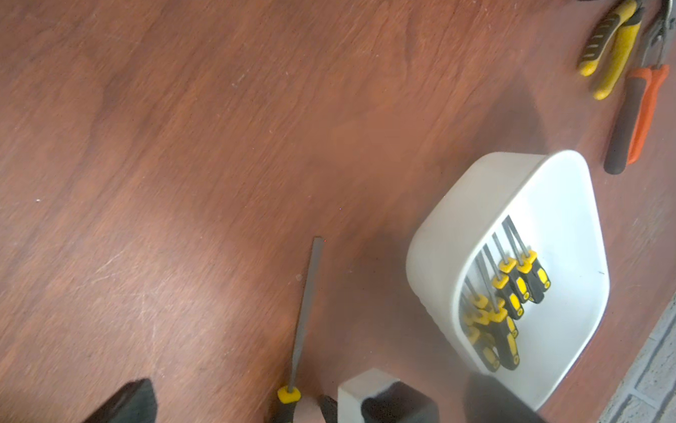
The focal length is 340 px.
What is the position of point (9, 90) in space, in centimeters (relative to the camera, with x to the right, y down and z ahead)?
(-14.6, -5.1, 13.7)

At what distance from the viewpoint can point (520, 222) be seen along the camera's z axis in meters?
0.37

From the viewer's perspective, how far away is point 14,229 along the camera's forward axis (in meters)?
0.15

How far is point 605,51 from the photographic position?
375mm

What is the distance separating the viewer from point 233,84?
187 millimetres

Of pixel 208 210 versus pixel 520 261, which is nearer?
pixel 208 210

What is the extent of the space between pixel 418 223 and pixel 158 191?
0.676ft

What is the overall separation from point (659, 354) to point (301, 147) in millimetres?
926

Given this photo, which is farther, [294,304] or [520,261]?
[520,261]

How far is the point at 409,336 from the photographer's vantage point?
0.34 metres

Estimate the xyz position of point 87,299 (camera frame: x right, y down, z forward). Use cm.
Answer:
(-13.8, 4.5, 17.7)

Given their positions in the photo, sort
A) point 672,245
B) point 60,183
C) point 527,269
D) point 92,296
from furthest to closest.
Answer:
point 672,245 > point 527,269 > point 92,296 > point 60,183

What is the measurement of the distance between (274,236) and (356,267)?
0.256 ft

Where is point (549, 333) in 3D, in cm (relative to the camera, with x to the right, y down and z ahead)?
(23.5, 12.7, 40.3)

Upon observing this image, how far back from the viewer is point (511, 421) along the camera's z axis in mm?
82

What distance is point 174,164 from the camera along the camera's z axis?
0.596 ft

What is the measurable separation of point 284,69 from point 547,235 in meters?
0.33

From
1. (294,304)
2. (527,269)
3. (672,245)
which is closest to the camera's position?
(294,304)

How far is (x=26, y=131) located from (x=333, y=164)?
0.550 ft

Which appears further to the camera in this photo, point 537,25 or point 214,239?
point 537,25

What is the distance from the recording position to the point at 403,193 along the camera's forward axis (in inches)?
11.01

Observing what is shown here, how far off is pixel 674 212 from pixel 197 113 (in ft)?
2.59

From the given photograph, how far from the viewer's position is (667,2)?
399 mm
